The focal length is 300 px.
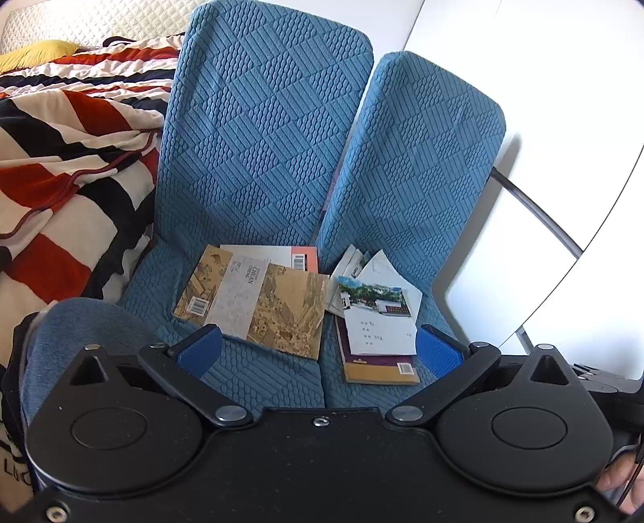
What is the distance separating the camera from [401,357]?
0.556 m

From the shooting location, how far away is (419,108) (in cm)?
51.3

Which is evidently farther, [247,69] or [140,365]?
[247,69]

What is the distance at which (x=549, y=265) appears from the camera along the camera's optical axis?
1.706 ft

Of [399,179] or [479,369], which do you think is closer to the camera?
[479,369]

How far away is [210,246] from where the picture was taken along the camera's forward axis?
603 millimetres

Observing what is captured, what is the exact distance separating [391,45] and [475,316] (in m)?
1.504

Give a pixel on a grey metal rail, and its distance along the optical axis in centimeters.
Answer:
[534, 212], 57.2 centimeters

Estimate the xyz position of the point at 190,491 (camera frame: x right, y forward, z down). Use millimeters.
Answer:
(-22, 35, 41)

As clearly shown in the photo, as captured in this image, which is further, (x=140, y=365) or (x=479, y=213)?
(x=479, y=213)

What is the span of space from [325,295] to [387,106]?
0.384 m

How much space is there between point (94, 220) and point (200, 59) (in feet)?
1.122

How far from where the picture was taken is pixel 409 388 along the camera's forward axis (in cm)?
51.0

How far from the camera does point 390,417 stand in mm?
58

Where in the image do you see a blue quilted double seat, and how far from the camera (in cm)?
(257, 378), 43.6 cm

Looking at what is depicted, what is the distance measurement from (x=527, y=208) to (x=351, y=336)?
51.8 cm

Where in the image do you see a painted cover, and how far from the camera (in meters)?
(261, 303), 0.539 meters

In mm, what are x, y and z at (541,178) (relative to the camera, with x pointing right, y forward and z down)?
(525, 553, -179)

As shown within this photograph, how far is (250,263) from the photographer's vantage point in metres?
0.602

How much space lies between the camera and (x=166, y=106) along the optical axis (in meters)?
0.666
